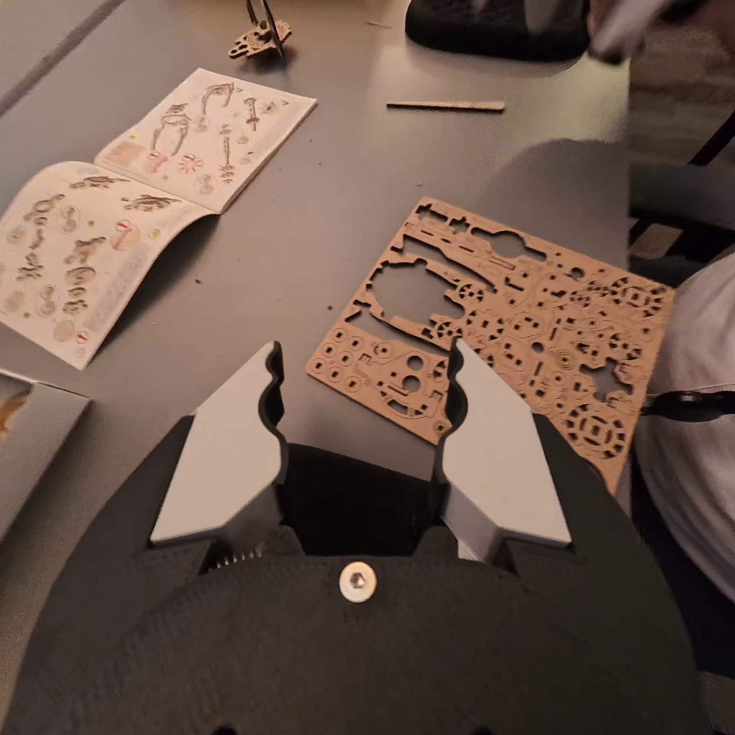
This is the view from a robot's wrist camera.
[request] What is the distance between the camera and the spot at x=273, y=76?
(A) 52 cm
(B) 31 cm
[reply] (B)
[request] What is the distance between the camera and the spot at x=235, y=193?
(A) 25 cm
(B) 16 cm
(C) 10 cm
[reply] (A)
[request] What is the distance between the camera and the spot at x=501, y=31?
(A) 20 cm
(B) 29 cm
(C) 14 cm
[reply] (B)
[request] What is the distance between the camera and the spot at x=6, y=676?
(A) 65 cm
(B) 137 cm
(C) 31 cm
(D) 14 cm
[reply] (D)
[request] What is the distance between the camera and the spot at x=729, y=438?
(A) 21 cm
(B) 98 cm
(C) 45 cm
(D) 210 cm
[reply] (A)
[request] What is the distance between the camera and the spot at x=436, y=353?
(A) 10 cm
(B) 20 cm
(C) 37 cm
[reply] (B)
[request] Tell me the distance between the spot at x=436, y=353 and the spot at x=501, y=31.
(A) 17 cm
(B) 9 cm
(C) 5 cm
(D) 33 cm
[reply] (D)
